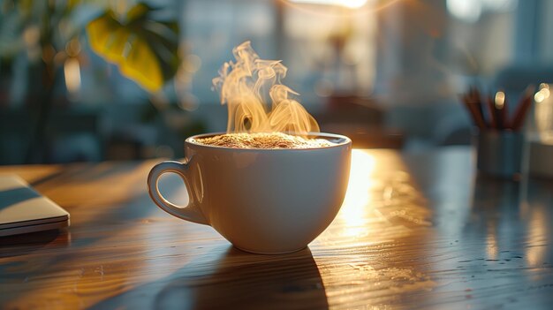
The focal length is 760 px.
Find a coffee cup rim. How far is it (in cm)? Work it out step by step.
Location: (315, 135)
Edge pixels: (185, 142), (351, 142)
Apparent size = 351 - 185 = 166 px
Real size ~ 11.4 cm
Distance = focal length * real size / apparent size = 760 * 11.4 / 166 = 52.2 cm
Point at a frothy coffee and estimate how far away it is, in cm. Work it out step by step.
Location: (262, 141)
Edge pixels: (193, 139), (333, 143)
Apparent size = sqrt((333 - 193)**2 + (143 - 139)**2) = 140 px
Real size ~ 9.2 cm
Distance = focal length * real size / apparent size = 760 * 9.2 / 140 = 49.9 cm
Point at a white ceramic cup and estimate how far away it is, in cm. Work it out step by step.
Location: (261, 191)
Edge pixels: (149, 191), (345, 189)
Apparent size = sqrt((345 - 149)**2 + (191 - 189)**2) = 196 px
Real size ~ 12.6 cm
Distance = focal length * real size / apparent size = 760 * 12.6 / 196 = 48.9 cm
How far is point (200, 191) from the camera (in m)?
0.51
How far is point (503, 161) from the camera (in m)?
0.79
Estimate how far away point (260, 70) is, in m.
0.56
